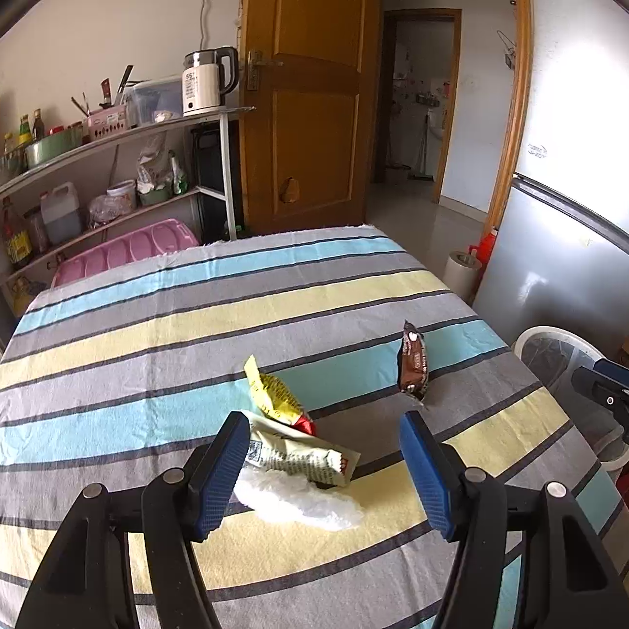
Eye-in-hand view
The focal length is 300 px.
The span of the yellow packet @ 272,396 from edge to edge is 22 millimetres.
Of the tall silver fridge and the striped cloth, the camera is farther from the tall silver fridge.
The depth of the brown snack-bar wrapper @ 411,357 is 234 millimetres.
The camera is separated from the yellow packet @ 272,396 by 181 millimetres.
